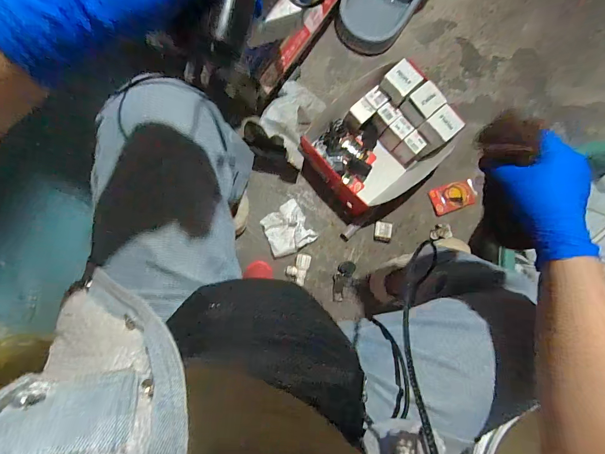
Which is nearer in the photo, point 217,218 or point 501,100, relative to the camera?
point 217,218

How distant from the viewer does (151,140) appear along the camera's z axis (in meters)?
0.350

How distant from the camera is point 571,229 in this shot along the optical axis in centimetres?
30.0

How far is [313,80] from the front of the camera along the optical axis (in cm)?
84.4

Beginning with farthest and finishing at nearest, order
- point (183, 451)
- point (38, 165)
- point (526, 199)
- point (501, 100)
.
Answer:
point (501, 100), point (38, 165), point (526, 199), point (183, 451)

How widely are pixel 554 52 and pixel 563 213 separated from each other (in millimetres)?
867

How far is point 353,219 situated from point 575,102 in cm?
71.4

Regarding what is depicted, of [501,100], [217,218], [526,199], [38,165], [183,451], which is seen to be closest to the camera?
[183,451]

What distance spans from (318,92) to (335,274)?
1.532ft

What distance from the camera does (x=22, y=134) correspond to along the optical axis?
72.0cm

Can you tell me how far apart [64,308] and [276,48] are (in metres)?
0.623

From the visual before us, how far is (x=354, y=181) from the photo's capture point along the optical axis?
80.8 centimetres

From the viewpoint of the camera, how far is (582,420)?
25.8cm

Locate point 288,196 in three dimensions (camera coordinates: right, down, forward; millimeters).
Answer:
(-34, -75, 807)

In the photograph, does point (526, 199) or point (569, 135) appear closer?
point (526, 199)

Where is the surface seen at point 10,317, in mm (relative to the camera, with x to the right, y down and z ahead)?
(-682, 212, 760)

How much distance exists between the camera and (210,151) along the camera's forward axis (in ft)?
1.260

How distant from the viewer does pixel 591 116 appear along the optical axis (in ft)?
2.885

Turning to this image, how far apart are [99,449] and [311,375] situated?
0.203 m

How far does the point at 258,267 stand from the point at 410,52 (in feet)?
2.332

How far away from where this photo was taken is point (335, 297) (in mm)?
775

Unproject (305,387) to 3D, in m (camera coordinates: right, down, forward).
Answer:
(0.003, 0.151, 0.306)

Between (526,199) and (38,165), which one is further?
(38,165)
